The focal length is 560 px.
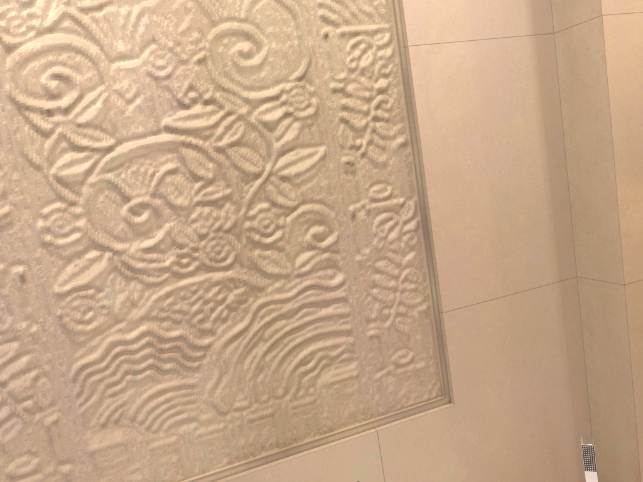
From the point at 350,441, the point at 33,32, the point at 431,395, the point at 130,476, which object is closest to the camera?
the point at 33,32

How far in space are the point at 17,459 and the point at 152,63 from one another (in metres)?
0.83

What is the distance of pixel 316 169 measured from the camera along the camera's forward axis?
1.26m

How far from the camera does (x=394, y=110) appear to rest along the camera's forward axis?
1.31 metres

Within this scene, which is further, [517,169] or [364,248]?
[517,169]

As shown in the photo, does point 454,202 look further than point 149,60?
Yes

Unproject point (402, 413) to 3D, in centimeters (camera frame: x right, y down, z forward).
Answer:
(20, 42, 137)

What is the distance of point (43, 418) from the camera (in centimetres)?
110

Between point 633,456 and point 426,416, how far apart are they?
1.85ft

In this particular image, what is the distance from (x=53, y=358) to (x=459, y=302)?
0.92m

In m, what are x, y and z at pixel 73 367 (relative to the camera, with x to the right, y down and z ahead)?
(-0.50, 0.25, 1.12)

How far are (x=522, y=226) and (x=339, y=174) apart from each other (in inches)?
20.2

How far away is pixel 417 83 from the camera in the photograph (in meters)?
1.30

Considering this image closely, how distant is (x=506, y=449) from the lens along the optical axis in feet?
4.81

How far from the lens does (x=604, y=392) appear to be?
1493 mm

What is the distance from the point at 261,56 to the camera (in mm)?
1195

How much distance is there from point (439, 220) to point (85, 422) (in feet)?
2.95

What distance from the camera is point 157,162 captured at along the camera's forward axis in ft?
3.75

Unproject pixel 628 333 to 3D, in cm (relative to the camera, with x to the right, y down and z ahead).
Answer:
(76, 23, 138)

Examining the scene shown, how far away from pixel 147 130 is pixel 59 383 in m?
0.54

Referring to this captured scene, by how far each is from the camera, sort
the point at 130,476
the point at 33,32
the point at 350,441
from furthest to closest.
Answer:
the point at 350,441
the point at 130,476
the point at 33,32

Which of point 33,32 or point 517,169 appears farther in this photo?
point 517,169

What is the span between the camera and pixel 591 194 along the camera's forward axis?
4.61 ft
